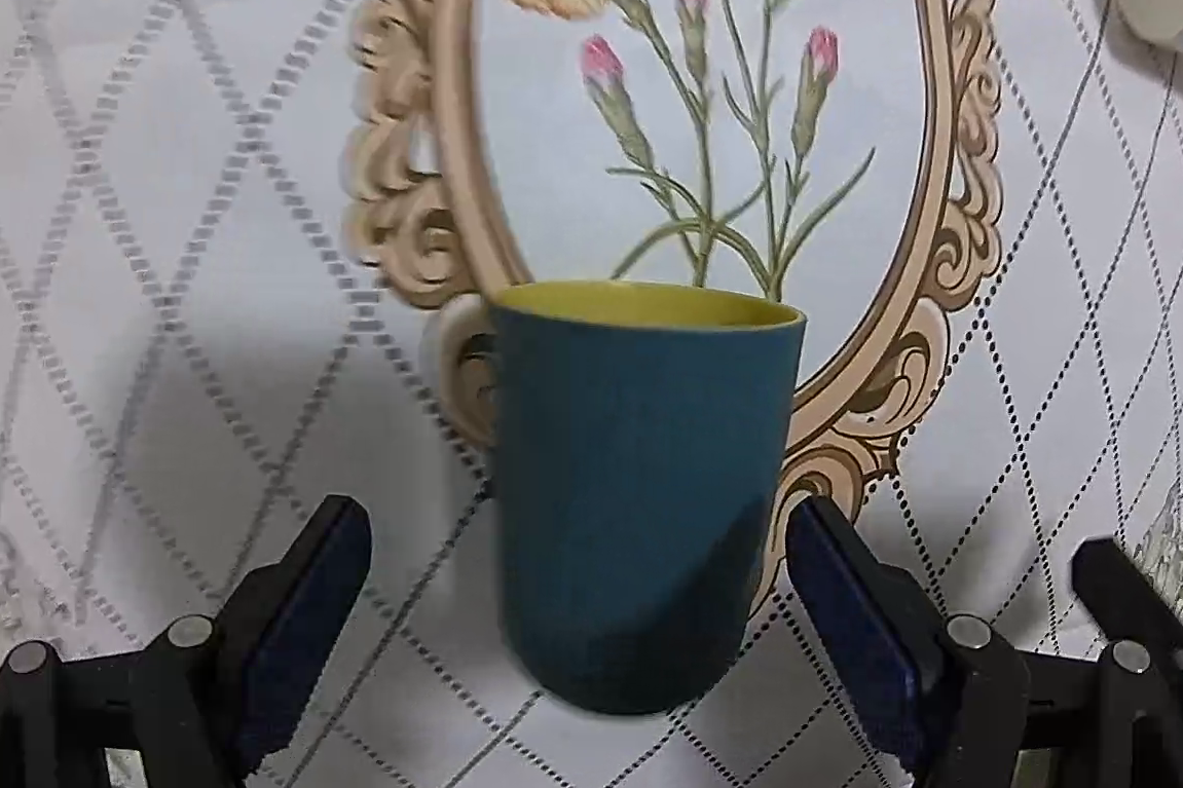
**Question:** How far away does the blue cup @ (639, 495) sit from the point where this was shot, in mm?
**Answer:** 120 mm.

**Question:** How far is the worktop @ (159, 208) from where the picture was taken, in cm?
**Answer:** Roughly 17.0 cm.

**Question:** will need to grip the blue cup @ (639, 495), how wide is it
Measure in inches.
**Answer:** About 2.5 in.

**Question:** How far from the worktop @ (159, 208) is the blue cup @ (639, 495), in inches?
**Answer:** Estimated: 6.7 in.

